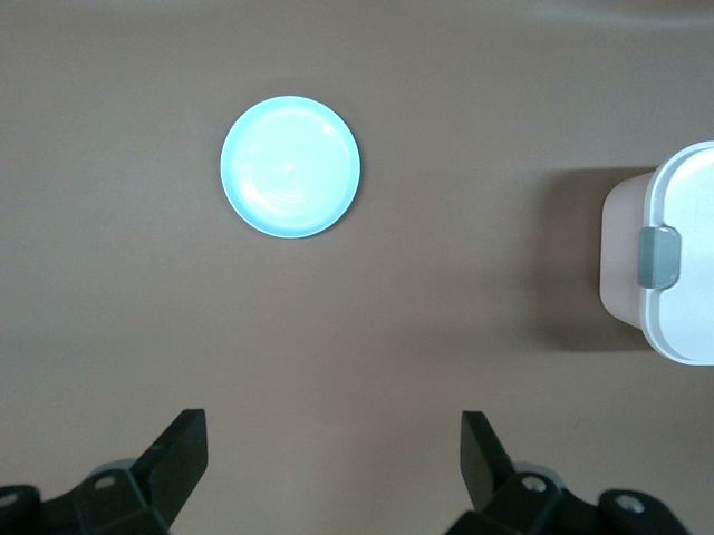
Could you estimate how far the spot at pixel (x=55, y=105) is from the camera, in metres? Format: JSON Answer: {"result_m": 0.581}
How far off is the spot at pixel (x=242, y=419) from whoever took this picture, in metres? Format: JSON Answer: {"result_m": 0.626}
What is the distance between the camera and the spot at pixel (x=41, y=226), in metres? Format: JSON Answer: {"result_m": 0.598}
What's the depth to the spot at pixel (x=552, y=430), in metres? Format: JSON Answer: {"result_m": 0.628}
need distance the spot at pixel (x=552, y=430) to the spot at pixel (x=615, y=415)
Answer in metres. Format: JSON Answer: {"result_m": 0.094}
